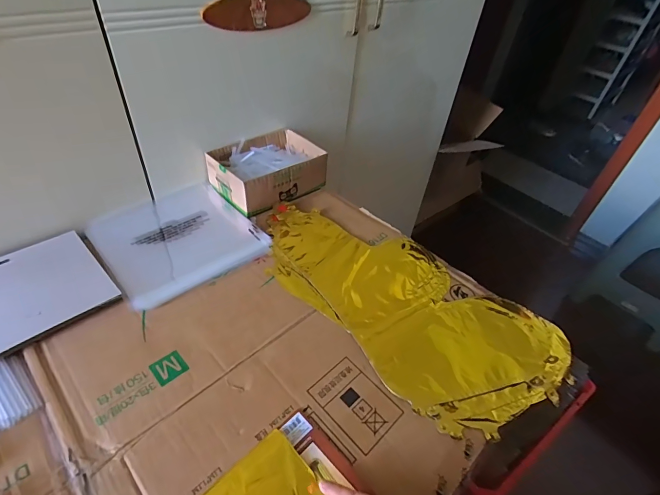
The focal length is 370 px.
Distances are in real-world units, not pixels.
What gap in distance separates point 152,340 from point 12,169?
375 millimetres

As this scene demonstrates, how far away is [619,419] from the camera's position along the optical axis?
159.3cm

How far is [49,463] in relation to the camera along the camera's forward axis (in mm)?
341

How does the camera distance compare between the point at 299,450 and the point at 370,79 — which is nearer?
the point at 299,450

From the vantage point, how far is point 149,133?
2.196ft

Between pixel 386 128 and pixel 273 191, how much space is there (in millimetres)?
976

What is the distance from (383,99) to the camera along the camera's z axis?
1432 mm

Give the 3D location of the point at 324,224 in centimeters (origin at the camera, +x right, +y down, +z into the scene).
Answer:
(-1.0, -3.9, 62.1)

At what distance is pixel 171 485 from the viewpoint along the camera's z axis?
335 millimetres

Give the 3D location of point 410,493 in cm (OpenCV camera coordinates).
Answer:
(7.8, 23.8, 35.6)

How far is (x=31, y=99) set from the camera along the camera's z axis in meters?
0.559

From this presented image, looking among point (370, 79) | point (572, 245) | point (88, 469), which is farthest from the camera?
point (572, 245)

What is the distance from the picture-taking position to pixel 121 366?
16.32 inches

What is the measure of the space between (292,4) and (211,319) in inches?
20.50

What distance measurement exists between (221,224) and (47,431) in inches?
13.54

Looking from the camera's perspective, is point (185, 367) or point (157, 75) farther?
point (157, 75)

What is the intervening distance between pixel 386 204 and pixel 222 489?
1.345 m

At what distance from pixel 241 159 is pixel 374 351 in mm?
425

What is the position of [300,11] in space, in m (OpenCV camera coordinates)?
(-0.050, -0.397, 0.621)

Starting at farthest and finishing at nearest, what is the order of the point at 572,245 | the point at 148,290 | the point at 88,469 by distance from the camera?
1. the point at 572,245
2. the point at 148,290
3. the point at 88,469

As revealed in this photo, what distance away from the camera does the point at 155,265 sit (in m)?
0.525

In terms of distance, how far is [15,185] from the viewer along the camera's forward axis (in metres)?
0.568
